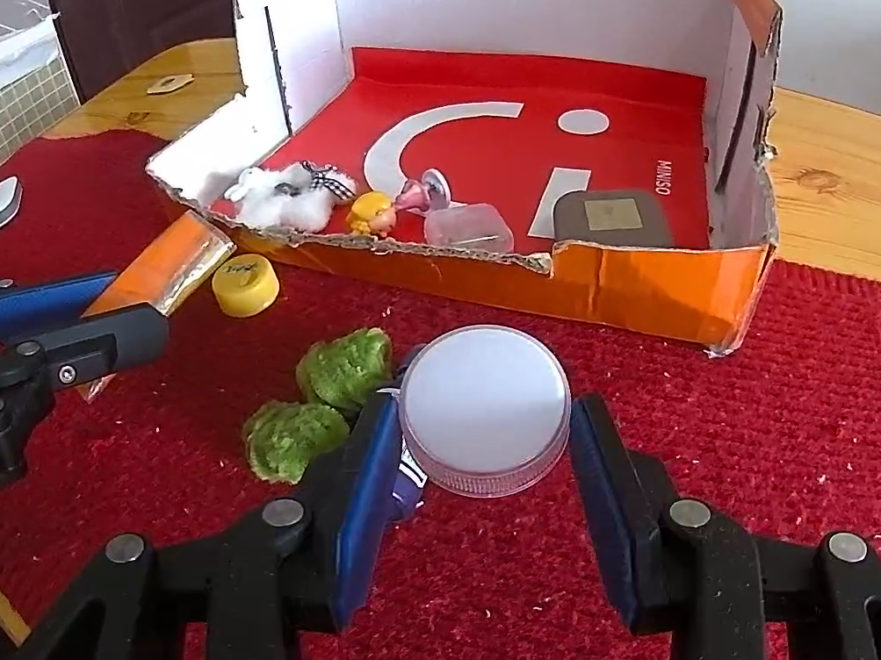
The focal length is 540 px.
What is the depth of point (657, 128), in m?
0.319
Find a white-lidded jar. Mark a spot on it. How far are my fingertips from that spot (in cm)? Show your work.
Where the fingertips would meet: pixel (485, 421), depth: about 12.9 cm
White-lidded jar: pixel (484, 410), depth: about 11.4 cm
Ahead = object depth - fingertip depth = 11.4 - 12.9 = -1.5 cm
Right of the fingertips: about 0.0 cm
Down from the fingertips: about -0.7 cm
Straight-line distance = sqrt(ahead^2 + right^2 + down^2) = sqrt((-1.5)^2 + 0.0^2 + (-0.7)^2) = 1.7 cm
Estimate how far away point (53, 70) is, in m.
0.764
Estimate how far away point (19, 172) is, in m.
0.355
